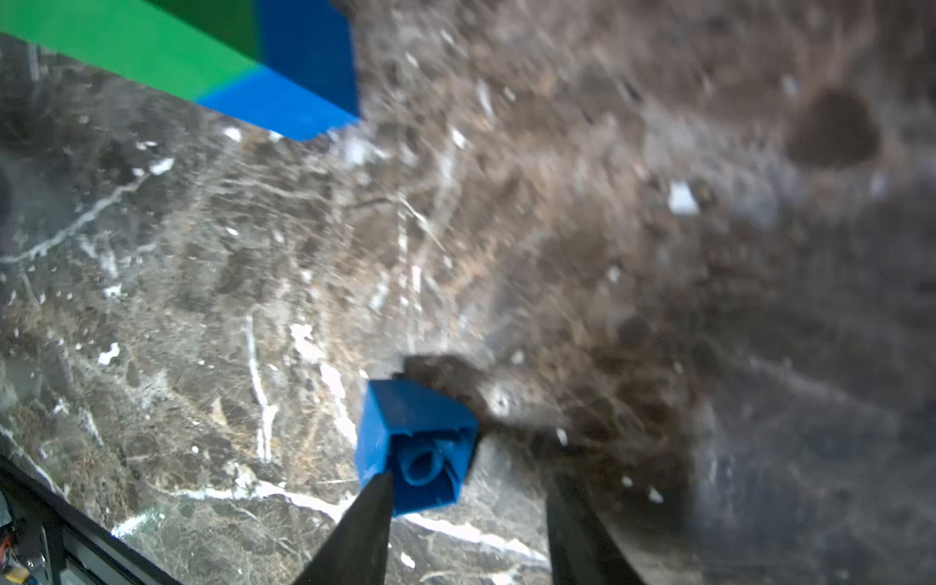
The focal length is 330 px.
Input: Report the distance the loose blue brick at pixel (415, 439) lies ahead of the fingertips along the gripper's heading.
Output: Around 15 millimetres to go.
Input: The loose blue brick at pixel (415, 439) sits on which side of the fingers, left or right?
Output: Left, judging by the image.
